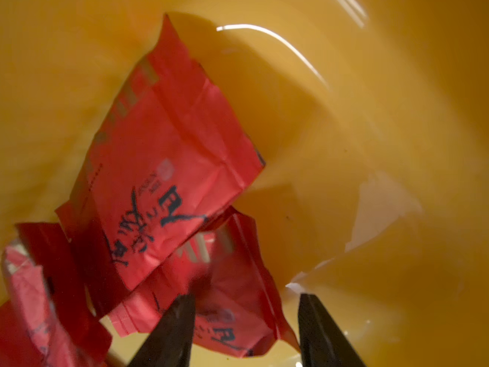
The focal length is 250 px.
Work out how much the end effector should move sideways and vertically to point at the chip bag at x=70, y=338. Report lengths in mm. Leave out the unit. Positive means right and up.
Answer:
(-64, -3)
The red sachet at x=214, y=267 sideways from the fingers: how far? Report lengths in mm. Leave out the unit. Positive means right.
Answer:
-13
How far does the camera sit from the red sachet at x=214, y=267? Report lengths in mm. Leave out the unit.
Answer:
92
What's the range from the camera to the chip bag at x=70, y=338? Report lengths in mm. Leave out the unit.
Answer:
89
